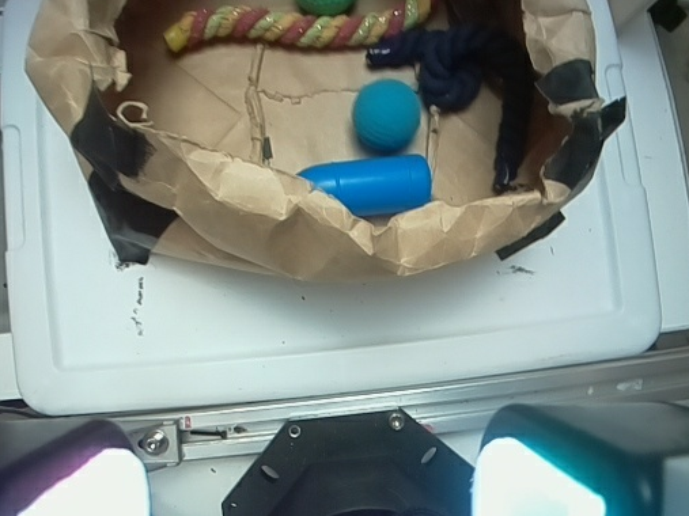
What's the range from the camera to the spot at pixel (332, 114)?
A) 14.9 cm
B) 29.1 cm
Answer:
B) 29.1 cm
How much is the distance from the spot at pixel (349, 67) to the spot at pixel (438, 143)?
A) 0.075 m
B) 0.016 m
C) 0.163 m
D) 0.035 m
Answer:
A) 0.075 m
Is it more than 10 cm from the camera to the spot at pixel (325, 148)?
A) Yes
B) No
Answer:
A) Yes
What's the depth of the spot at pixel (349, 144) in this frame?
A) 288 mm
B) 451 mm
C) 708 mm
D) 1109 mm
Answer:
A) 288 mm
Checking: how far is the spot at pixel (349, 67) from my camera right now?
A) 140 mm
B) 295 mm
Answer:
B) 295 mm
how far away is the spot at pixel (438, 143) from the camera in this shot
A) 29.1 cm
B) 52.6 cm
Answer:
A) 29.1 cm
